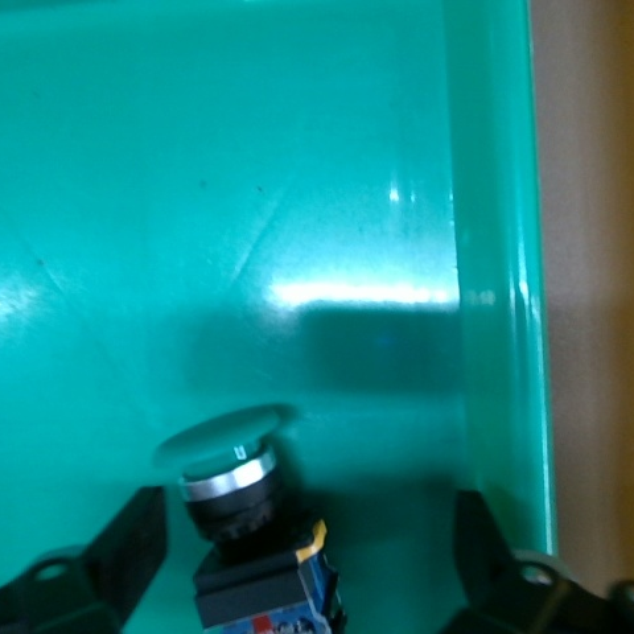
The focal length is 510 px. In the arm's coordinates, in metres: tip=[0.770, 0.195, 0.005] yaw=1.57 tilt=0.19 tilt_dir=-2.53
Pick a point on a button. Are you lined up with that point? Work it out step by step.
Button: pixel (234, 456)
Where the gripper would land: (315, 505)
Error right in the picture ≈ -0.020 m
Error up in the picture ≈ 0.020 m
Picture right, in the arm's axes = (cos(yaw), sin(yaw)) = (cos(1.57), sin(1.57)) = (0.001, 1.000)
Picture up, in the arm's axes = (-sin(yaw), cos(yaw)) = (-1.000, 0.001)
Move = error right × picture right + error up × picture up = -0.020 × (0.001, 1.000) + 0.020 × (-1.000, 0.001) = (-0.020, -0.020) m
Target = tip + move = (0.770, 0.195) + (-0.020, -0.020) = (0.750, 0.175) m
Distance to move = √((-0.020)² + (-0.020)²) = 0.028 m
Lined up (within 0.02 m)? 0.028 ≥ 0.02, so no
